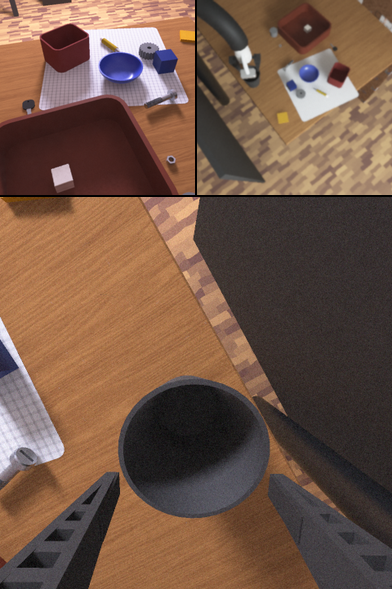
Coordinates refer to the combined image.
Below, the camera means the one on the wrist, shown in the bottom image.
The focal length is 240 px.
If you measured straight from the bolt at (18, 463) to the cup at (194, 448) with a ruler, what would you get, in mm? 161
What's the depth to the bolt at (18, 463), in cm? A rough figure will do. 21
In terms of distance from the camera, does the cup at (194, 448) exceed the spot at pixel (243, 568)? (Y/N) N
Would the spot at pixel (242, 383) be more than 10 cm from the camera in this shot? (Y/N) Y
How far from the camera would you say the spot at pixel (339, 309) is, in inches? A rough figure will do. 17
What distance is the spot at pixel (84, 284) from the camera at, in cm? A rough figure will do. 20
